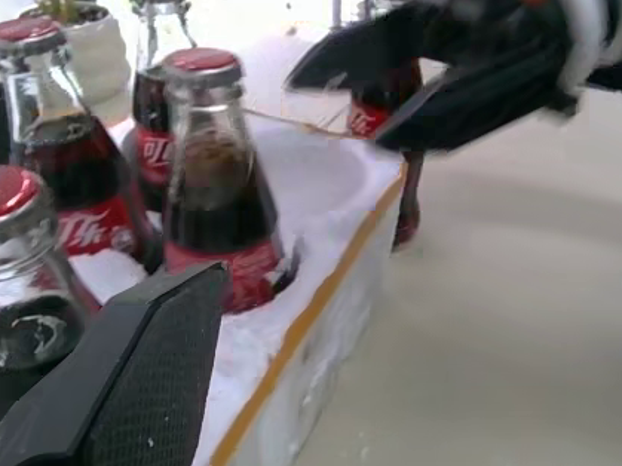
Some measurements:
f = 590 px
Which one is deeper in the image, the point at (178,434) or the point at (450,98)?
the point at (450,98)

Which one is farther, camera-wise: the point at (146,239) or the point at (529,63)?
the point at (146,239)

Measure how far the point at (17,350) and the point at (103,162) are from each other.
124 millimetres

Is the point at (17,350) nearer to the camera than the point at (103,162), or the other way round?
the point at (17,350)

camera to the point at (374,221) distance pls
287 millimetres

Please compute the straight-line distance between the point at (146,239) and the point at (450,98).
162 millimetres

